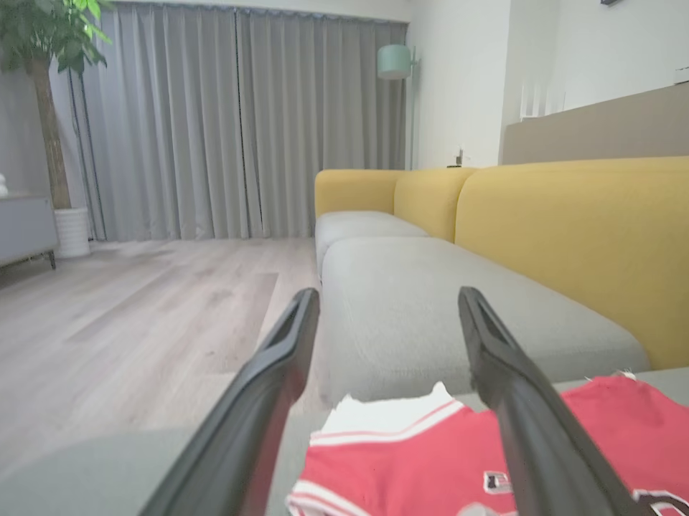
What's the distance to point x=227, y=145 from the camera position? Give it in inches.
Close to 134.0 in.
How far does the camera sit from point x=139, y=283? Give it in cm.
Maybe 212.6 cm.
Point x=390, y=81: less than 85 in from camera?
No.
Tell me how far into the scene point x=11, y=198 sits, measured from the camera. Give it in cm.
The depth is 207.6 cm.
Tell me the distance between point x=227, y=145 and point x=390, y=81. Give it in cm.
I get 166.7 cm.
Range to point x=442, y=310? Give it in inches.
I'd say 26.2 in.
